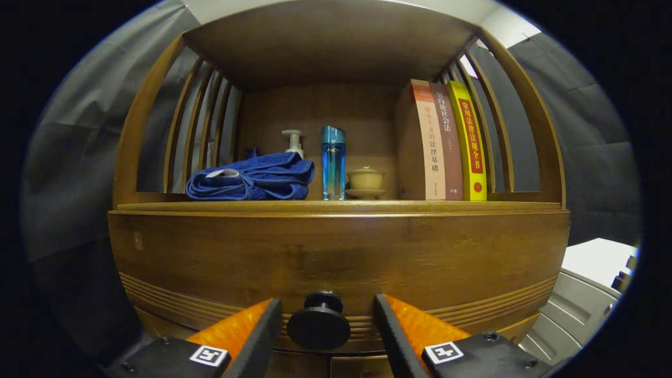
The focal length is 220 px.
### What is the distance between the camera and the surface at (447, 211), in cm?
About 15.0 centimetres.

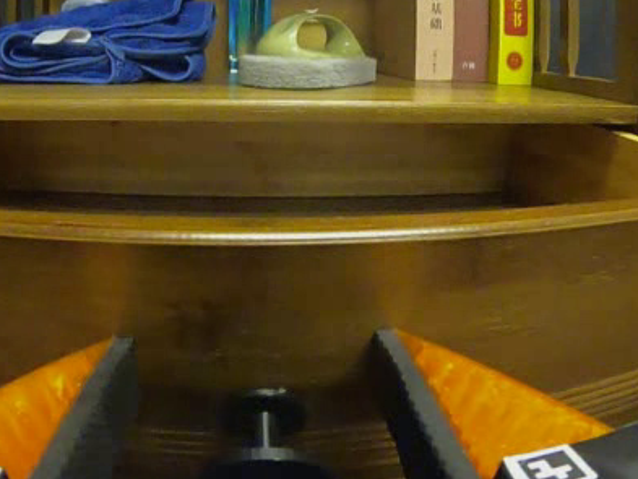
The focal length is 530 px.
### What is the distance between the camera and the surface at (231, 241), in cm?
About 14.0 centimetres.

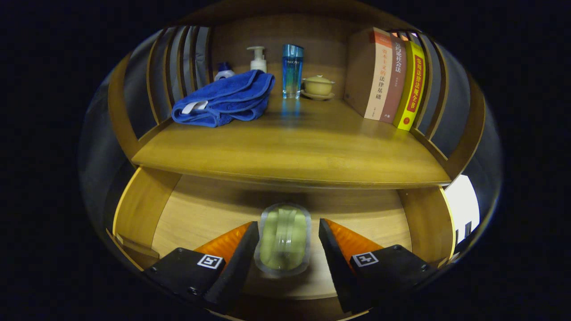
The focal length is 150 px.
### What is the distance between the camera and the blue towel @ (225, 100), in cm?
About 19.4 centimetres.

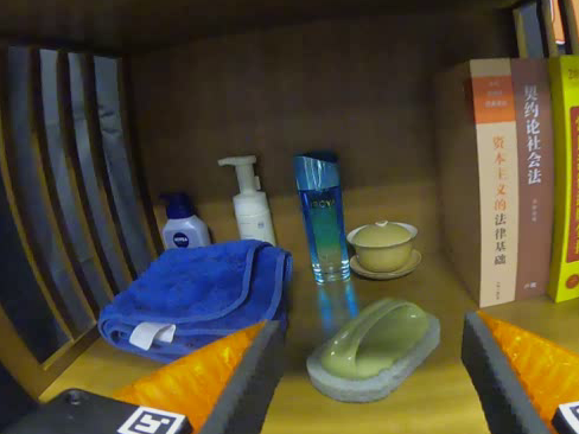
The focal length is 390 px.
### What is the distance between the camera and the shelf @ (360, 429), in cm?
About 24.3 centimetres.

